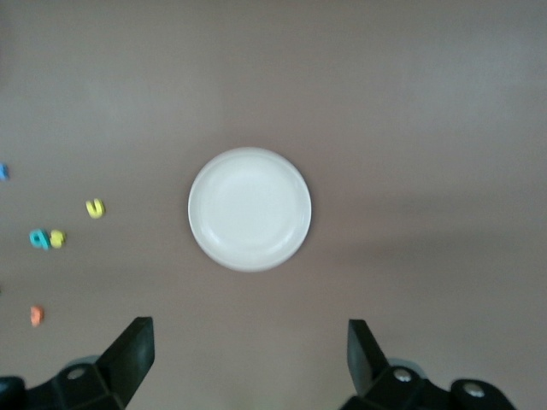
is the camera less than 10 inches away from the spot at pixel <446, 41> -> no
Say the depth of the spot at pixel <255, 247>. Use inches. -> 22.3 inches
The spot at pixel <141, 342> or the spot at pixel <101, 230>: which one is nearer the camera? -> the spot at pixel <141, 342>
Tell me how far it is between the spot at pixel <255, 247> and the spot at pixel <101, 230>. Use inches. -> 10.6 inches
How far is the spot at pixel <141, 342> away from the spot at pixel <446, 41> (inches)? -> 22.9 inches
Tell me the distance between the camera and the spot at pixel <55, 300>. Use inches. -> 23.4 inches
How far back from the lens is the spot at pixel <405, 98> (inches)? -> 20.6 inches
The spot at pixel <18, 193>: more than 40 inches from the lens or not? -> no
